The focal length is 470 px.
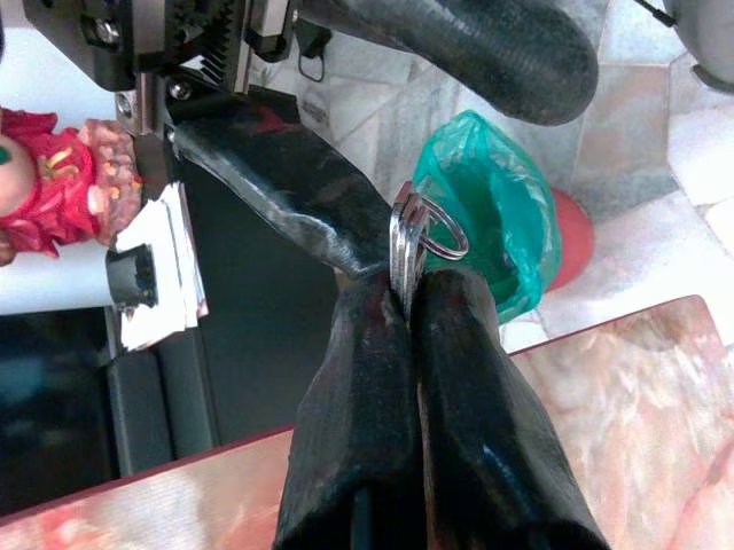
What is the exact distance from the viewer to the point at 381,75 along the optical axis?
1.15 m

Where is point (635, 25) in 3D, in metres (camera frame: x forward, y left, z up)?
(0.751, -0.434, 0.423)

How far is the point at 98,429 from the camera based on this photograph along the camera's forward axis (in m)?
0.86

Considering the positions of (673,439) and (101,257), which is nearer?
(673,439)

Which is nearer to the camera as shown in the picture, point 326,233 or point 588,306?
point 326,233

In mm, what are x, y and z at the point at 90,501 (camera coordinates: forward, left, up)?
(134, 84, -66)

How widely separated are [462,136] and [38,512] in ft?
2.18

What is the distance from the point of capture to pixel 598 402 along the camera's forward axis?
0.31 metres

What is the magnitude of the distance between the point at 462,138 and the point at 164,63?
631mm

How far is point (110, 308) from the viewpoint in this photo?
0.93 m

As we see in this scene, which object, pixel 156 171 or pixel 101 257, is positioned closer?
pixel 156 171

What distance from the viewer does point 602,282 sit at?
81.7 centimetres

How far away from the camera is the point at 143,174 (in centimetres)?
89.3

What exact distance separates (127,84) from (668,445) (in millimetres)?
421

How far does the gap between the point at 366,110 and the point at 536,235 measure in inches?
28.95

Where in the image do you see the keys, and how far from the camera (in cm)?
[412,235], 7.8 cm

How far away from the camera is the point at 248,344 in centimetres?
80.4

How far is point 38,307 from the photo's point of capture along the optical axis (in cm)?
92.9
